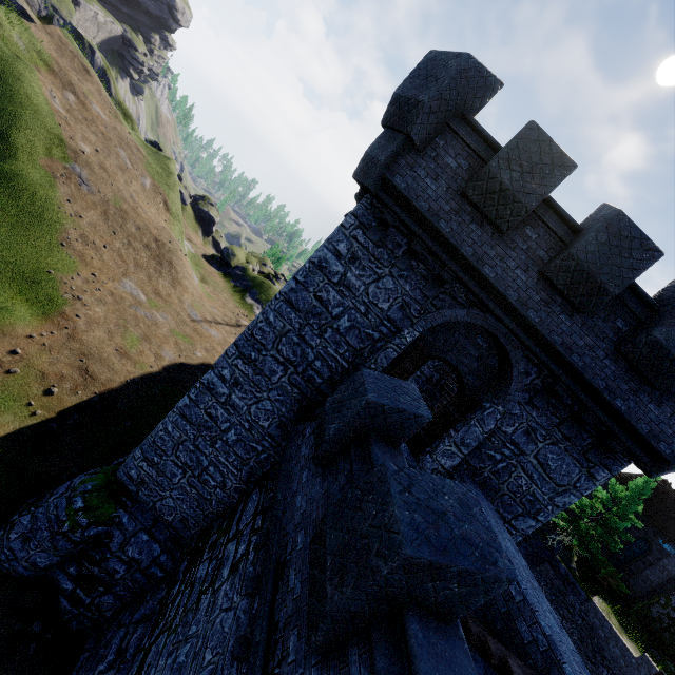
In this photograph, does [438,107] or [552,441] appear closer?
[438,107]

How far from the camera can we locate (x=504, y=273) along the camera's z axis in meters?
7.94

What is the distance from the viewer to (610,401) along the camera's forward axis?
801cm

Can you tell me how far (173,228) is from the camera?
34.0 metres

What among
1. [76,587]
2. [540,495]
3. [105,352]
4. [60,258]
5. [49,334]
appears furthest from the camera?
[60,258]

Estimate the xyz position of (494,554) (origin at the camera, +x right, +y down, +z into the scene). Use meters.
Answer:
(1.75, 2.42, 3.77)

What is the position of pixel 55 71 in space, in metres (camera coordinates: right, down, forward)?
(-24.40, -23.03, 29.19)

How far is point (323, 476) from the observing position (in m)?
6.60

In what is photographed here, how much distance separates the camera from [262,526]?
8188 mm

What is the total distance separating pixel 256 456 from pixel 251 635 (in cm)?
518

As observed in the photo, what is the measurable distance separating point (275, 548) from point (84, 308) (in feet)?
62.2

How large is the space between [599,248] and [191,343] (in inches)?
919

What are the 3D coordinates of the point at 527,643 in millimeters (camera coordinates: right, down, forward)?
(3283, 5284, 5820)

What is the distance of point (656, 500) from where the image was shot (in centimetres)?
2884

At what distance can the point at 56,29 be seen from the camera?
107 feet

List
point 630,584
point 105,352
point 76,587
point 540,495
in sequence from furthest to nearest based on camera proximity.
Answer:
point 630,584
point 105,352
point 76,587
point 540,495

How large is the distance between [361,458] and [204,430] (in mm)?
6368

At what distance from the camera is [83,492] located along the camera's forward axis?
10.5 m

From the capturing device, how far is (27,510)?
10.5 meters

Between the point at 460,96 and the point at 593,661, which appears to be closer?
the point at 460,96

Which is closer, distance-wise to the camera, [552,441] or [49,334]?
[552,441]

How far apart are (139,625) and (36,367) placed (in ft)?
37.4

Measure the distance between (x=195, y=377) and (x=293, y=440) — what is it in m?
14.8
